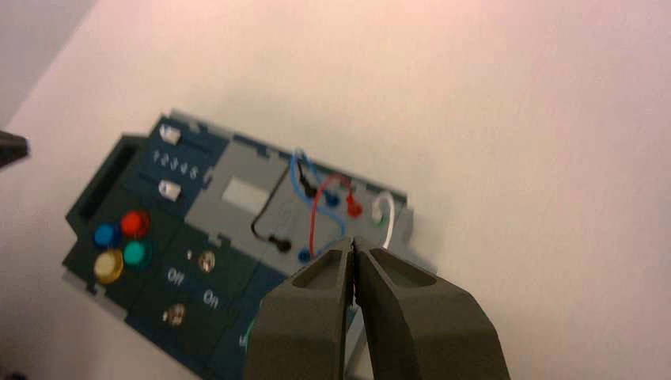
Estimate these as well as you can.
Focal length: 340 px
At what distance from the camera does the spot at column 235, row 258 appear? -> Looks like 0.319 m.
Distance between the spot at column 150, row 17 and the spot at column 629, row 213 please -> About 0.785 m.
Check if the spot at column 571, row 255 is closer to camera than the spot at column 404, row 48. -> yes
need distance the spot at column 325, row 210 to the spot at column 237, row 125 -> It's about 0.241 m.
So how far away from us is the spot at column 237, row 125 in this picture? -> 0.485 m or so.
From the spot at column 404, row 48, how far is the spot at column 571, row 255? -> Looks like 0.329 m.
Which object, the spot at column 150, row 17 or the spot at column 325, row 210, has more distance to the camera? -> My answer is the spot at column 150, row 17.
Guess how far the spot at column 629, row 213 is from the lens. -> Roughly 0.338 m from the viewpoint.
